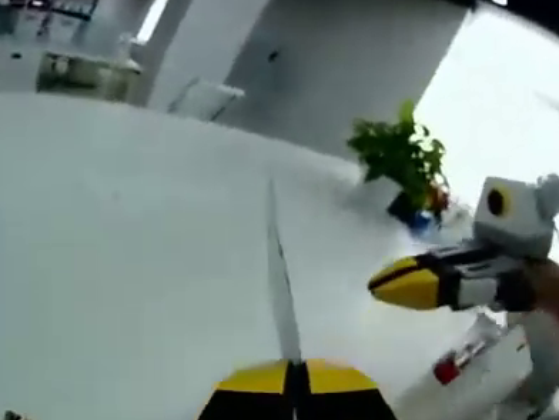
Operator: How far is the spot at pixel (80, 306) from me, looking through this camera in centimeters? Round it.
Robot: 22 centimetres.
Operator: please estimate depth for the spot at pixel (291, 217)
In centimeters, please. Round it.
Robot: 62 centimetres.
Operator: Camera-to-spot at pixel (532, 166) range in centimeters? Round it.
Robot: 159 centimetres.
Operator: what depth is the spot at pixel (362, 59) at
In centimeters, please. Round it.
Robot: 234 centimetres.
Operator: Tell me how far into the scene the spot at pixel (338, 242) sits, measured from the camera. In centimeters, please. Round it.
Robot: 62 centimetres.
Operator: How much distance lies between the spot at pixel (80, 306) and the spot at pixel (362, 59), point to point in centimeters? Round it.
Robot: 270 centimetres.
